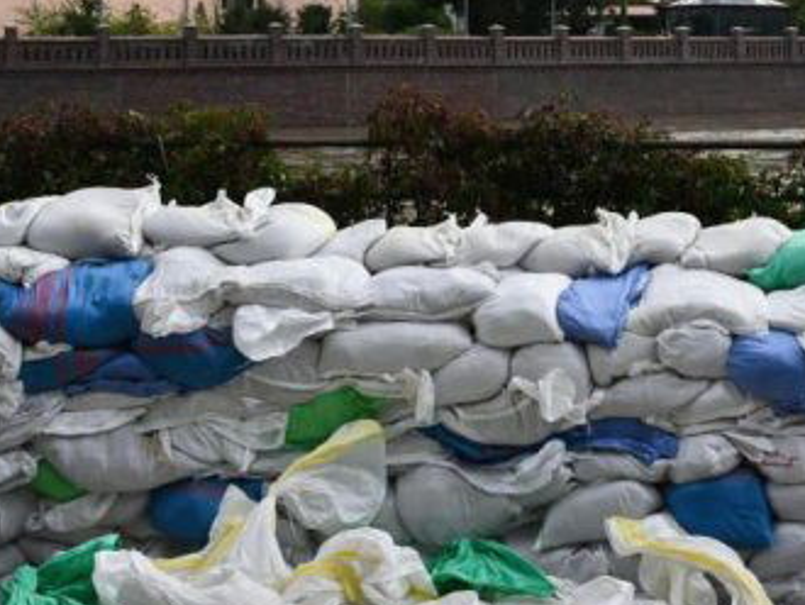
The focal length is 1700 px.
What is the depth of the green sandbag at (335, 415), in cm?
483.2
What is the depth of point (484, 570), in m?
4.47
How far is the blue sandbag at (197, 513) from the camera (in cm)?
482.8
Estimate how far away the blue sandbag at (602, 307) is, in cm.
481.6
